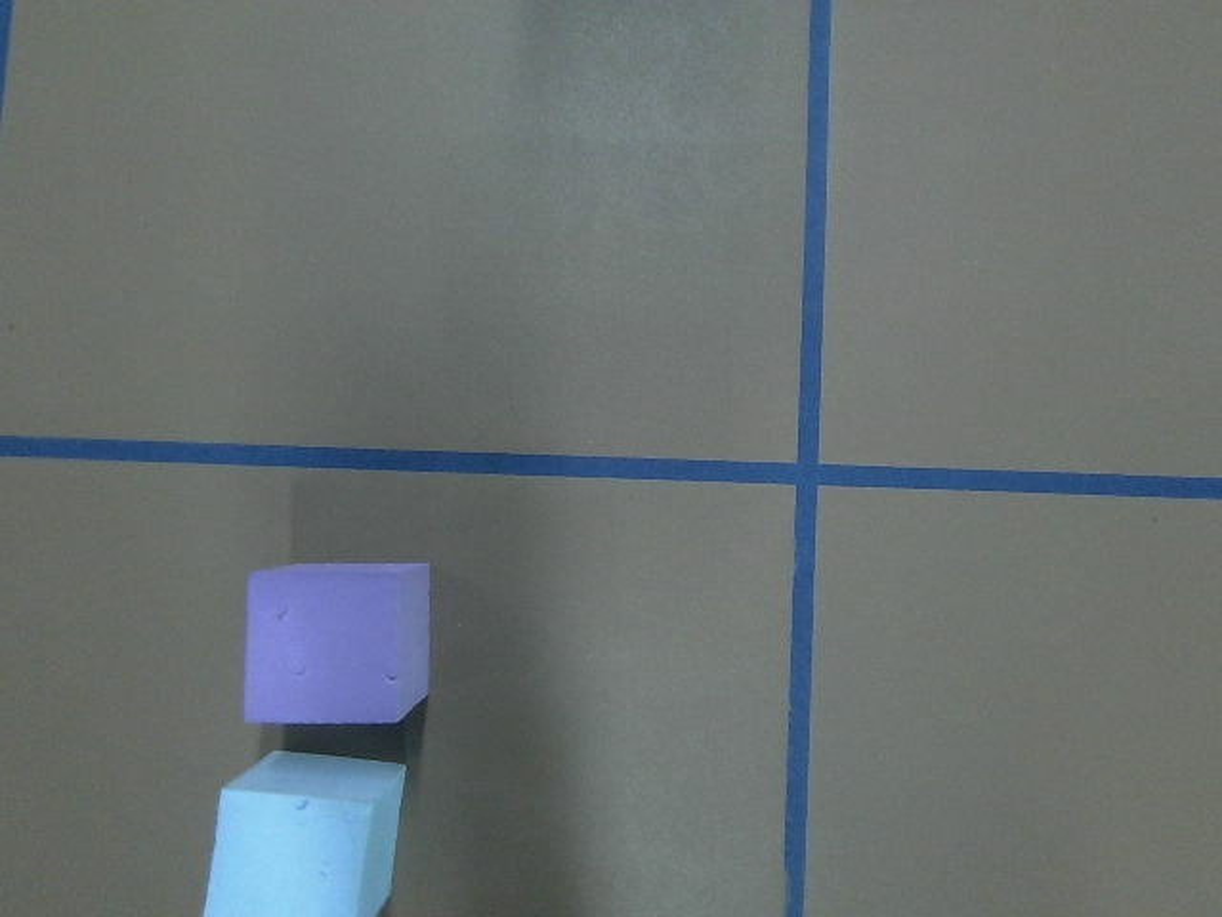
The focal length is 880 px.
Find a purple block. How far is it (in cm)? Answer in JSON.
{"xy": [337, 631], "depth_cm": 35.0}
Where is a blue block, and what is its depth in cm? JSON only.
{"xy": [308, 822], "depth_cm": 34.3}
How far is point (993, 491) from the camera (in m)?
0.416
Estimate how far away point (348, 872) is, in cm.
34.2
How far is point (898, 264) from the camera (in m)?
0.423
